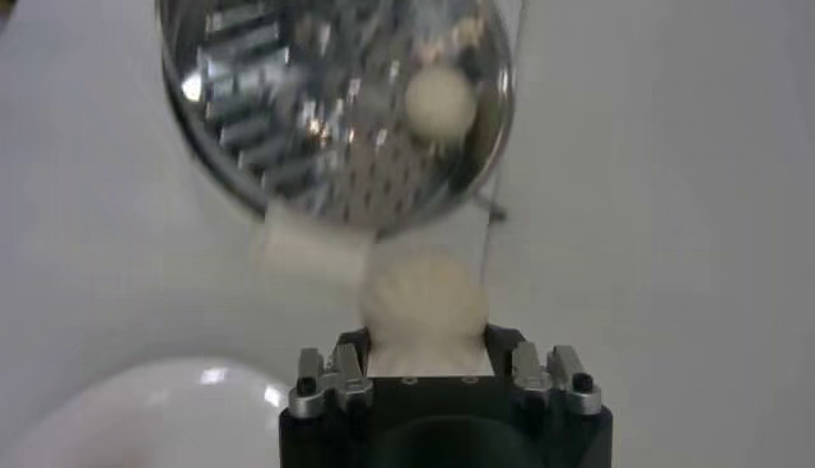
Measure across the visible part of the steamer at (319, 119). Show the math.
Real size ≈ 28.4 cm
Opposite edges: (177, 119), (512, 119)
Apparent size = 512 - 177 = 335 px
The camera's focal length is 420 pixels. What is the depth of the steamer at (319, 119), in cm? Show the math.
Depth = focal length · real size / apparent size = 420 · 28.4 / 335 = 35.6 cm
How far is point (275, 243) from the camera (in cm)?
30.7
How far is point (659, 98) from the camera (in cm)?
68.0
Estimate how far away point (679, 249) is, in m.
0.674
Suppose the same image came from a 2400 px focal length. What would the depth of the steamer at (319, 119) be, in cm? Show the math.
Depth = focal length · real size / apparent size = 2400 · 28.4 / 335 = 203.5 cm
